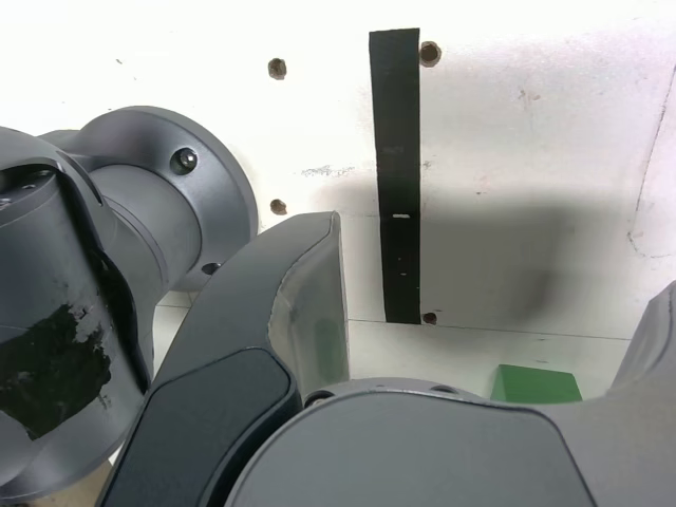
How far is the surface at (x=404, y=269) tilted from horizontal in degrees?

0 degrees

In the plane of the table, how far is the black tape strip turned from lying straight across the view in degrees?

84 degrees

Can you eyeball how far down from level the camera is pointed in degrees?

56 degrees

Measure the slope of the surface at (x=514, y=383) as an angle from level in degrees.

89 degrees

